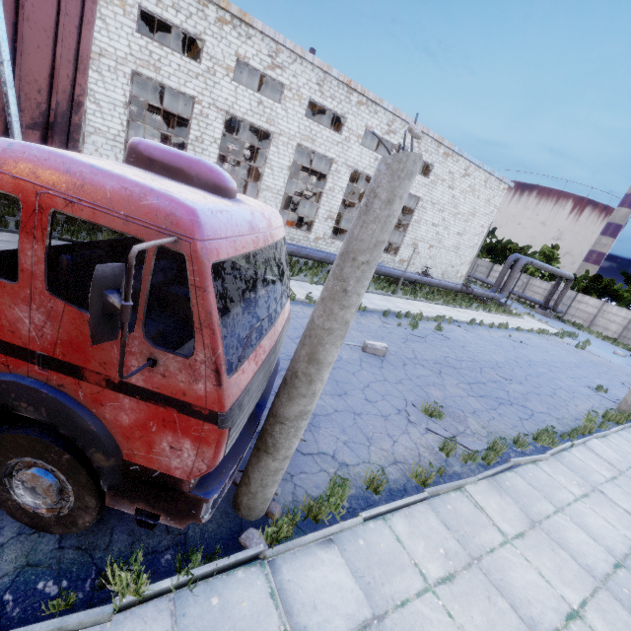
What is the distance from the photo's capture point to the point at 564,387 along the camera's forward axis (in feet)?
45.3

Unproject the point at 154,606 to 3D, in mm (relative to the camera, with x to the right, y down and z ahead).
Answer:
(-1570, 2837, 3072)

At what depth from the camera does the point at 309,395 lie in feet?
11.9

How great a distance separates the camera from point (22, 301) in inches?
92.8

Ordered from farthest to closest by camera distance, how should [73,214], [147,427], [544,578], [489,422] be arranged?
[489,422]
[544,578]
[147,427]
[73,214]

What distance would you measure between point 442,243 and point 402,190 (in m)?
29.5

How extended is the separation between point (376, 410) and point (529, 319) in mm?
30219

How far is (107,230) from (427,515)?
1418 centimetres

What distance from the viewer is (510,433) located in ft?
27.9

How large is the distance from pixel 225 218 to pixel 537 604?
6.30 meters

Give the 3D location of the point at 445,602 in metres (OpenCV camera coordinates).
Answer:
(1.62, 3.60, 3.95)

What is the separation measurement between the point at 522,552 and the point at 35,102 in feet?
31.3

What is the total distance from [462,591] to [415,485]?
1.60 metres

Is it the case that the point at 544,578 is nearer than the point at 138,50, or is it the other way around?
the point at 544,578

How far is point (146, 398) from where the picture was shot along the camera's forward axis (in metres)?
2.52

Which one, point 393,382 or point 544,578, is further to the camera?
point 393,382

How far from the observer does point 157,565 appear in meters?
3.38

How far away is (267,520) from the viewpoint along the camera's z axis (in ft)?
13.8

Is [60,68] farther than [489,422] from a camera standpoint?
No

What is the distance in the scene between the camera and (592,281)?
40.2m

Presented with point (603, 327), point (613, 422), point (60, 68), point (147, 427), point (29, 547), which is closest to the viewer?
point (147, 427)

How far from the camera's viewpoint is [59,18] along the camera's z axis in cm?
390

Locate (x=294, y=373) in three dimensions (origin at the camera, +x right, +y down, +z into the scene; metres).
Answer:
(-0.24, 0.66, 3.61)
